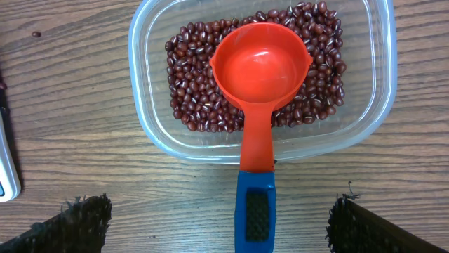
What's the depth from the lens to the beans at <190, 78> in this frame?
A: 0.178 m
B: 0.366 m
A
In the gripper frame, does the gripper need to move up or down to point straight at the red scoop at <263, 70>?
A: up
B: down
A
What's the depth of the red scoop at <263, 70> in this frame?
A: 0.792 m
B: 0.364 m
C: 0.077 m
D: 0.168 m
D
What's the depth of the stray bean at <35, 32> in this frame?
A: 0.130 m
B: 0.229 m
B
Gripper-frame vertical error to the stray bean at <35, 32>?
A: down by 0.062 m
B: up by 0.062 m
B
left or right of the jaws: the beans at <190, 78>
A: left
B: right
A
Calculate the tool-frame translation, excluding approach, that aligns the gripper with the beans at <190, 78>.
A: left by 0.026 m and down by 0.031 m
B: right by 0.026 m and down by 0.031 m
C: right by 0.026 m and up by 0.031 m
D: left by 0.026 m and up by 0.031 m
D
